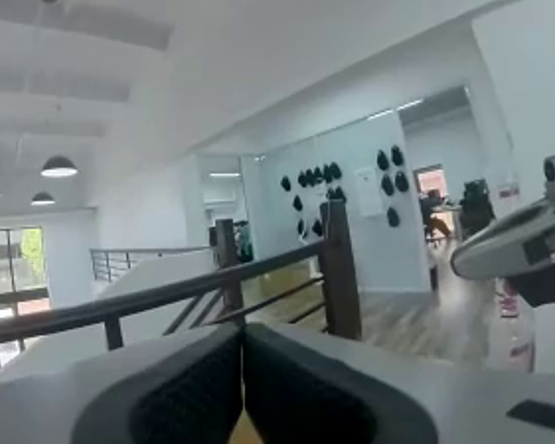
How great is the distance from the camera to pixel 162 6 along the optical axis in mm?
2697

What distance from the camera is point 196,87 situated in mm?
3047

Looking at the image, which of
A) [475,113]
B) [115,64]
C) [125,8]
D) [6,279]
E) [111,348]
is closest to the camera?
[111,348]

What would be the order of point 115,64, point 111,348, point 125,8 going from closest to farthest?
point 111,348, point 125,8, point 115,64

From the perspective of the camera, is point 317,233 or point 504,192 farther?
point 317,233

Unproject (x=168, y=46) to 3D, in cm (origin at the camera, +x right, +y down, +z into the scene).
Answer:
(-138.7, -228.6, 329.7)

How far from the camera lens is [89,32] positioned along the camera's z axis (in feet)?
8.43

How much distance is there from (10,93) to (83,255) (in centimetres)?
384.1

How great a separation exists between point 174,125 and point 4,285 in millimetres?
5304

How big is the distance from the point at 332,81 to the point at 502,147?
2.16m

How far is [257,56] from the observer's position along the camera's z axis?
2408 millimetres

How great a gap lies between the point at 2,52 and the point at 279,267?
4.22m

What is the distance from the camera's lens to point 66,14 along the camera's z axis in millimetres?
2310

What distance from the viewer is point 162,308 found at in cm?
261.2

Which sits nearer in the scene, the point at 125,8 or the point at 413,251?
the point at 125,8

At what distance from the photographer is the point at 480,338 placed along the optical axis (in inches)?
86.39

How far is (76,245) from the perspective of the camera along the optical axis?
5655mm

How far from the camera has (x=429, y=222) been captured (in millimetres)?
6594

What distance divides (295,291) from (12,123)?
5.53 metres

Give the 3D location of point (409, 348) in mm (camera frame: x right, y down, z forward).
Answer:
(1093, 1052, 2362)

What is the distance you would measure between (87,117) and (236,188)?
3157 millimetres

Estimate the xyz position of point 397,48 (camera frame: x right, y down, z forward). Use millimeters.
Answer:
(820, -1107, 1712)

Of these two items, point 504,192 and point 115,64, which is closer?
point 504,192
